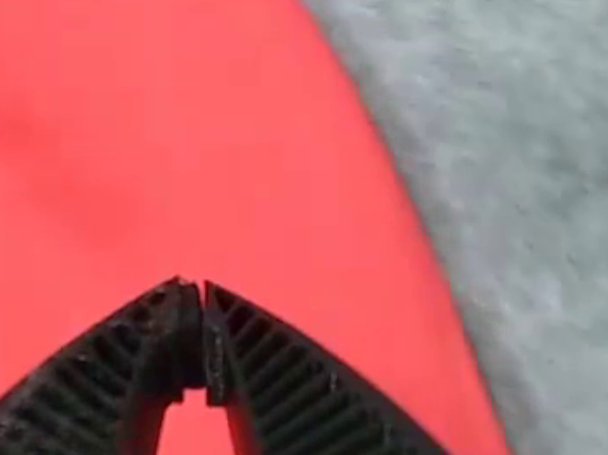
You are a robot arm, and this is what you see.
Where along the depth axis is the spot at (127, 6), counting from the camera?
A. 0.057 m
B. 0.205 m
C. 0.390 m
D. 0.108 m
B
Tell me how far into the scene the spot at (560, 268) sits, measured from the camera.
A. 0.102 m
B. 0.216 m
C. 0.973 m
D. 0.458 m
B
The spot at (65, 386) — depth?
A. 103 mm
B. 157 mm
A
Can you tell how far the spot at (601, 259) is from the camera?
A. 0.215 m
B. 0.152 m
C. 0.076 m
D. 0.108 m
A
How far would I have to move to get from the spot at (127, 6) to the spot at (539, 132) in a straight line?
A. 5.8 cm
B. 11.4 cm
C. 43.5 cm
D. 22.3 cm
B
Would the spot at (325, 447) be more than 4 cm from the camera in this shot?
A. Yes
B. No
A
